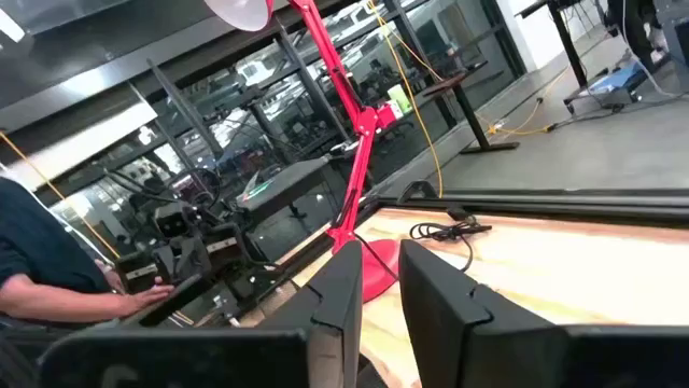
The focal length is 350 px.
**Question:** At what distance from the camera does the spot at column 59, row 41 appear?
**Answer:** Approx. 2.86 m

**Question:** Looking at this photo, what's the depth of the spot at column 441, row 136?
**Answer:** Approx. 5.06 m

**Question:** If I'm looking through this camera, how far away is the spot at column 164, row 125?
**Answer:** Approx. 3.26 m

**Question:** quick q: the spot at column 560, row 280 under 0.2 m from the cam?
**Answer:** Nope

